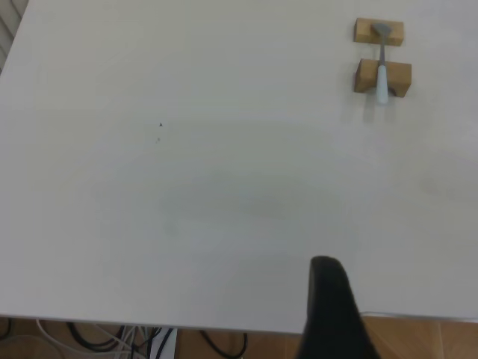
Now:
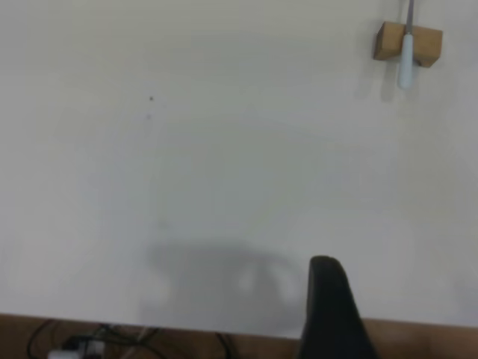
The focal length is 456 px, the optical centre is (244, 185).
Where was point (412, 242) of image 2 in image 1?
[404, 242]
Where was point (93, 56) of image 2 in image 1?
[111, 91]
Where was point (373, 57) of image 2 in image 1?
[354, 90]
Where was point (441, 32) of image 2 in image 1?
[410, 65]
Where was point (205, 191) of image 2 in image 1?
[207, 198]
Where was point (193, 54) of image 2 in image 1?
[199, 90]
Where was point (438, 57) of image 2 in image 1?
[409, 84]
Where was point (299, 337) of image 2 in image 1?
on the gripper
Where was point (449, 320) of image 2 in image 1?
[449, 314]
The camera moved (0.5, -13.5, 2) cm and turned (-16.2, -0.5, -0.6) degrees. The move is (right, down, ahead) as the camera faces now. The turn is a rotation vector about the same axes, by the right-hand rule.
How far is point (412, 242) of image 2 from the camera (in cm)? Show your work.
Same point in image 1: (404, 242)
Lens distortion: small
With the camera's turn undone = (404, 242) rotated by (16.2, 0.5, 0.6) degrees = (409, 114)
Shift in y = 114 - 242 = -128 px
Pixels from centre = 114 - 185 = -71 px
Depth = (focal length × move down - pixels from centre × move ahead) / shift = (456 × (-13.5) - (-71) × 2) / (-128) = (-6156 - (-142)) / (-128) = -6014 / (-128) = 47.0 cm
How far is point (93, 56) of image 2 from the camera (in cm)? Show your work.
Same point in image 1: (111, 91)
Lens distortion: small
With the camera's turn undone = (111, 91) rotated by (16.2, 0.5, 0.6) degrees = (103, -57)
Shift in y = -57 - 56 = -113 px
Pixels from centre = -57 - 185 = -242 px
Depth = (focal length × move down - pixels from centre × move ahead) / shift = (456 × (-13.5) - (-242) × 2) / (-113) = (-6156 - (-484)) / (-113) = -5672 / (-113) = 50.2 cm
